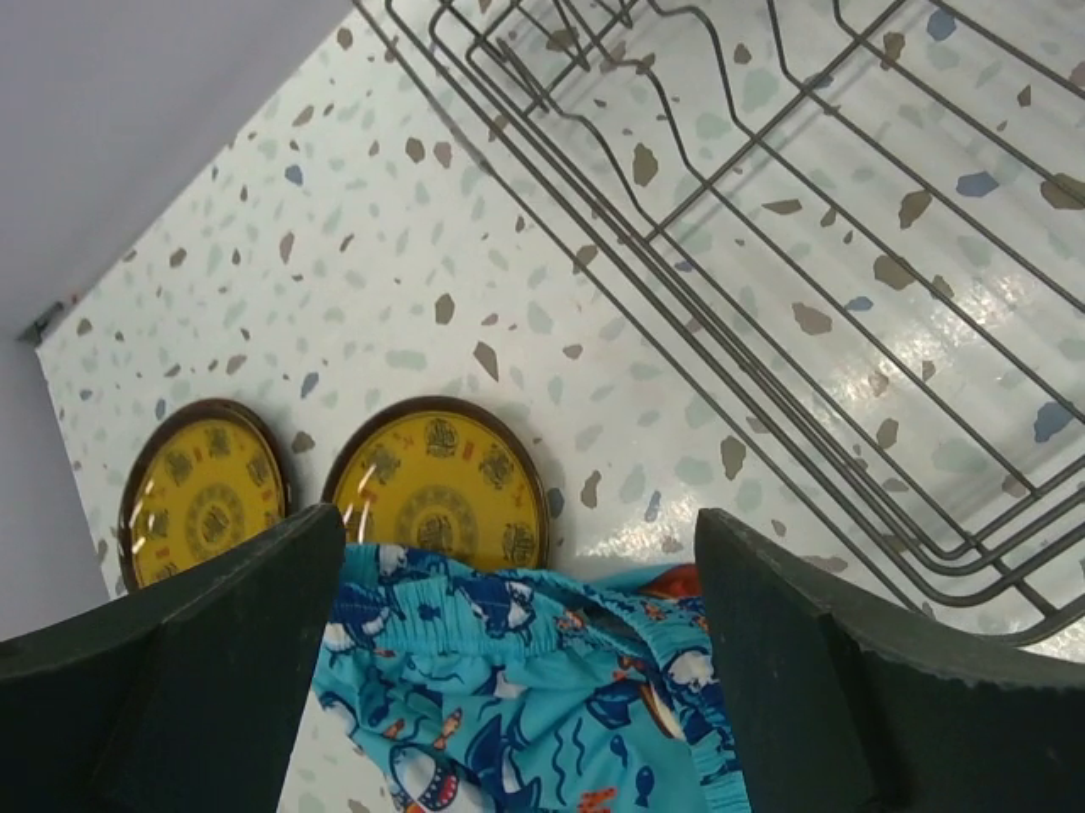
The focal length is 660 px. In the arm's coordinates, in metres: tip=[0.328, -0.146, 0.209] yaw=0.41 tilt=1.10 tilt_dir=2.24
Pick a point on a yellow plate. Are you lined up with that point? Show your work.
Yellow plate: at (453, 486)
Where the gripper would land if lowered vertically: (709, 533)
Error right in the picture ≈ -0.140 m
Error up in the picture ≈ 0.027 m
Picture right, in the arm's axes = (cos(yaw), sin(yaw)) = (cos(0.41), sin(0.41)) = (0.917, 0.399)
Picture up, in the arm's axes = (-sin(yaw), cos(yaw)) = (-0.399, 0.917)
Move = error right × picture right + error up × picture up = -0.140 × (0.917, 0.399) + 0.027 × (-0.399, 0.917) = (-0.139, -0.031) m
Goal = tip + move = (0.328, -0.146) + (-0.139, -0.031) = (0.189, -0.177) m
Distance to move = √((-0.139)² + (-0.031)²) = 0.142 m
Lined up (within 0.02 m)? 0.142 ≥ 0.02, so no
